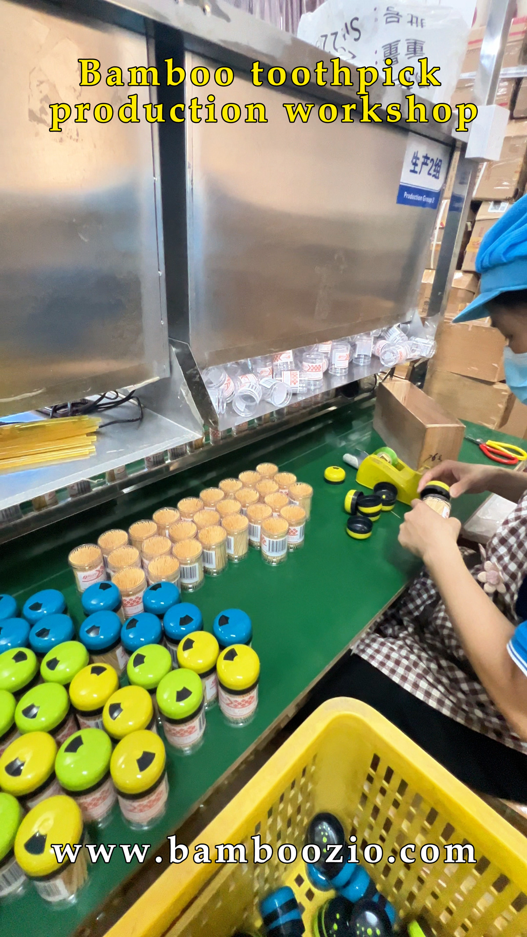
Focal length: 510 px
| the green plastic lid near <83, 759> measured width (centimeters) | 4.6 |
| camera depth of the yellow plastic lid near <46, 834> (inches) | 12.4 |
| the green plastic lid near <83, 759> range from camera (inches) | 13.4 |
